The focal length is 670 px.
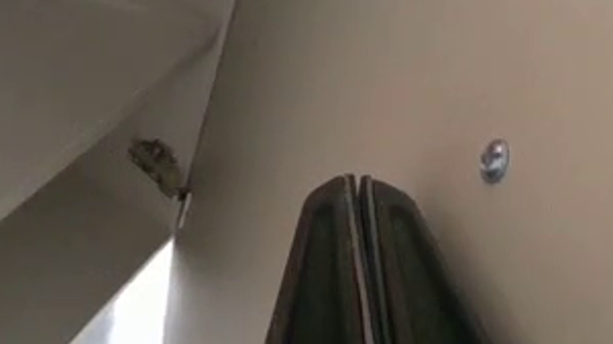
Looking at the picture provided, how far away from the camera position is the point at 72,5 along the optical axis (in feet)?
1.538

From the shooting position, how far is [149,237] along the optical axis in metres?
0.669

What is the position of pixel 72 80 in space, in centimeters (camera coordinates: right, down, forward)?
(-14.9, -5.8, 43.1)

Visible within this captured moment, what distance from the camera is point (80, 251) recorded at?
2.112 feet

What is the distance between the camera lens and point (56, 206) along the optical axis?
666 mm

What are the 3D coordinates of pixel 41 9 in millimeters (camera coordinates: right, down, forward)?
(-178, -109, 458)

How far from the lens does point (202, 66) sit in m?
0.521

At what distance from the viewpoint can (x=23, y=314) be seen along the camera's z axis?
0.593 m

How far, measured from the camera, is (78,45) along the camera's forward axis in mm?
450

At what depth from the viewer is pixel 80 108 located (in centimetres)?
42.1

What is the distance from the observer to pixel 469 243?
123 mm

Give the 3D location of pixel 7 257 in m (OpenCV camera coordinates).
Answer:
(-0.282, 0.081, 0.620)
